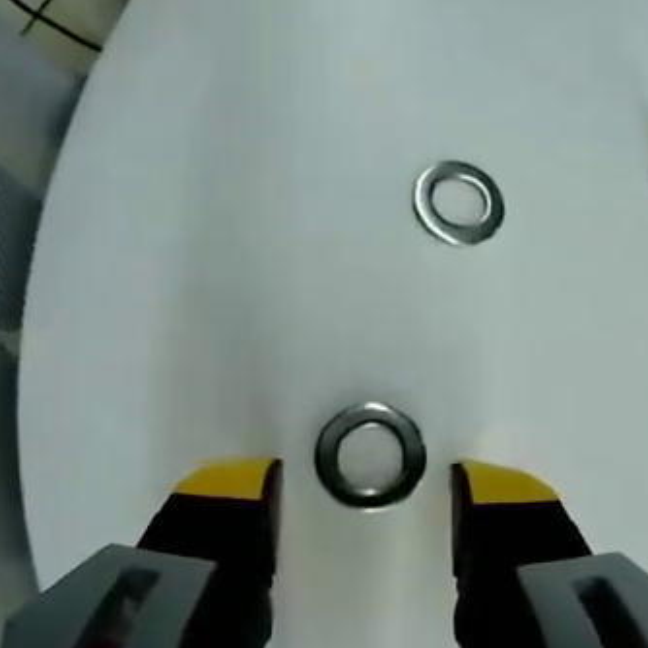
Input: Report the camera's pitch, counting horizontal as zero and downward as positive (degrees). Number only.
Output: 78
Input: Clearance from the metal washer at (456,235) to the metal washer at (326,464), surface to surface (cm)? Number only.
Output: 6.0
